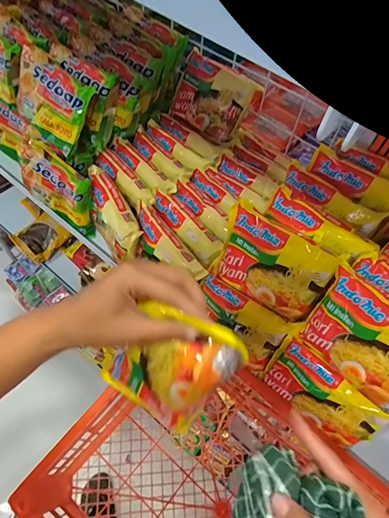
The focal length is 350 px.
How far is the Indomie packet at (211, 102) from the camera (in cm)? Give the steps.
Opposite edges: (185, 64), (259, 106)
Physical size ~ 12.9 cm
Apparent size = sqrt((259 - 185)**2 + (106 - 64)**2) = 85 px
Distance = focal length * physical size / apparent size = 350 * 12.9 / 85 = 53.1 cm
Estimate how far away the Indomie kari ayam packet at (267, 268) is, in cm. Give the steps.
Opposite edges: (228, 218), (330, 281)
Physical size ~ 14.1 cm
Apparent size = sqrt((330 - 228)**2 + (281 - 218)**2) = 120 px
Distance = focal length * physical size / apparent size = 350 * 14.1 / 120 = 41.1 cm
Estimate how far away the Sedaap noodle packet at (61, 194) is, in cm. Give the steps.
Opposite edges: (22, 143), (93, 234)
Physical size ~ 17.5 cm
Apparent size = sqrt((93 - 22)**2 + (234 - 143)**2) = 115 px
Distance = focal length * physical size / apparent size = 350 * 17.5 / 115 = 53.3 cm
